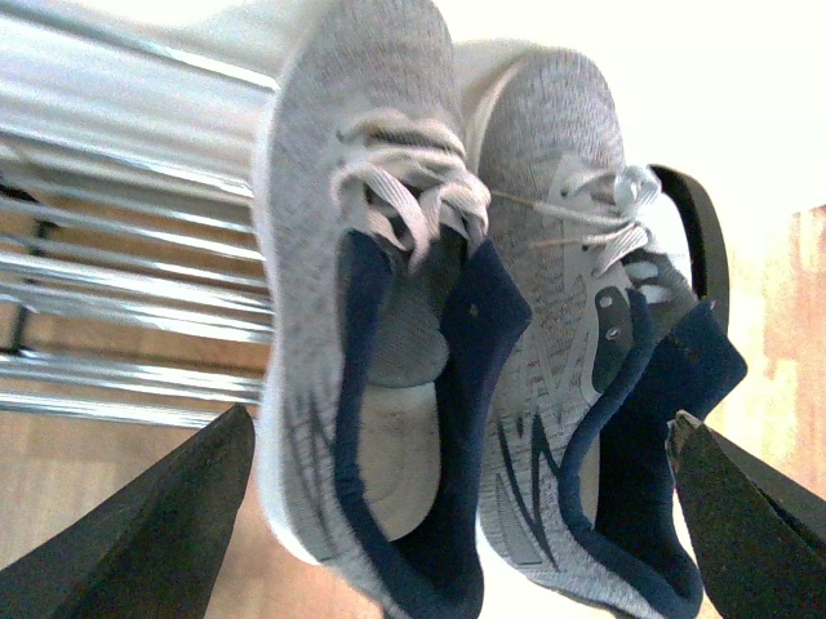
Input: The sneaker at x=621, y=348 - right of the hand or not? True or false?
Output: true
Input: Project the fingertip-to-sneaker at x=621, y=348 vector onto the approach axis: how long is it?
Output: The sneaker at x=621, y=348: 0.066 metres.
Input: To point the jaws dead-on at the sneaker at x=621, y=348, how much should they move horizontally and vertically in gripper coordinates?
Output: It's 0.061 metres right and 0.026 metres down in the gripper's frame.
